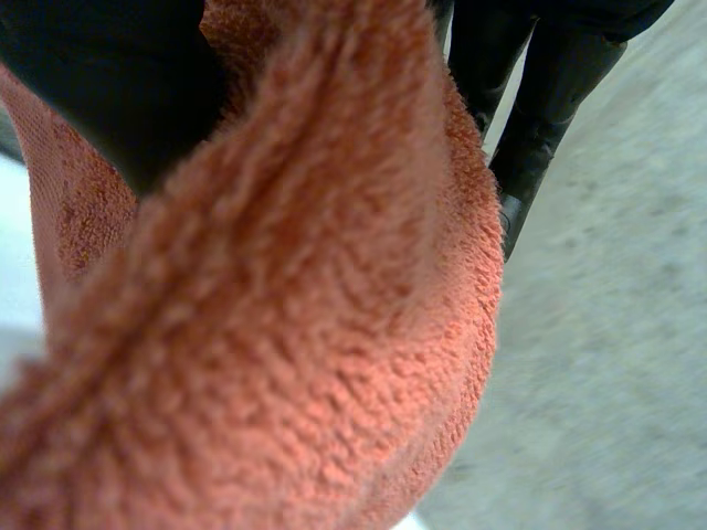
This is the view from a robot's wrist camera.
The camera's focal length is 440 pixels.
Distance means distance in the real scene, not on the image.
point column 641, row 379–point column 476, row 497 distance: 223 mm
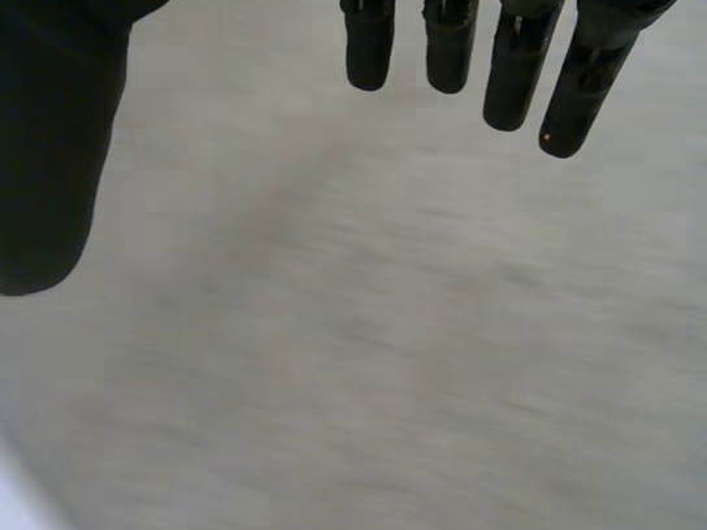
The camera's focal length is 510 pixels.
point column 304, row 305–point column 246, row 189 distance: 178 mm
